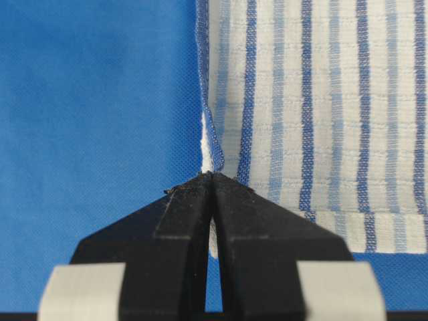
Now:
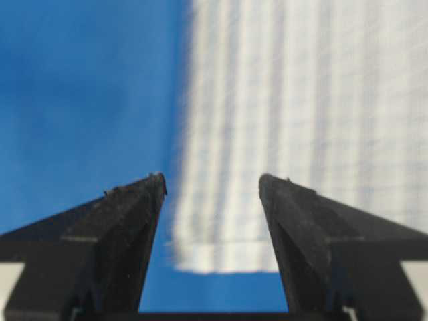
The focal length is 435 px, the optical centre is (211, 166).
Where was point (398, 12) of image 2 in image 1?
out of view
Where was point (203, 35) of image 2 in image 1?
out of view
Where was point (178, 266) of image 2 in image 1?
hidden
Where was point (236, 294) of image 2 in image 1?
hidden
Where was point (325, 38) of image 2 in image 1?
out of view
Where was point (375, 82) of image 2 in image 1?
out of view
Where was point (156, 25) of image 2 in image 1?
out of view
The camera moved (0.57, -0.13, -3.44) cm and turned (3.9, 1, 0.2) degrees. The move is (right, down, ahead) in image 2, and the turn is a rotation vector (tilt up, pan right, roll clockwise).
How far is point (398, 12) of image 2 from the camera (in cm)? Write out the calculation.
In image 1: out of view, so can't triangulate
Estimated depth ≈ 24.7 cm
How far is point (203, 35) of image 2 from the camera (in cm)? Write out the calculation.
In image 1: out of view, so can't triangulate
Estimated depth ≈ 26.5 cm
